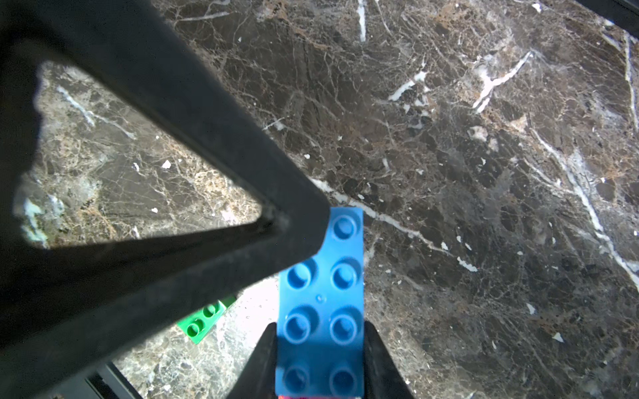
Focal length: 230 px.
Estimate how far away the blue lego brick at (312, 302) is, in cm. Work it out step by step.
Real size ≈ 2.9 cm
Edge pixels: (280, 302), (363, 302)
Size in pixels = 363 − 280 = 83 px
Depth = focal length × real size / size in pixels = 230 × 2.9 / 83 = 8.0 cm
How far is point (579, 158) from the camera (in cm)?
18.8
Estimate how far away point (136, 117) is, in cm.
19.2
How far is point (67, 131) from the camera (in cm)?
19.1
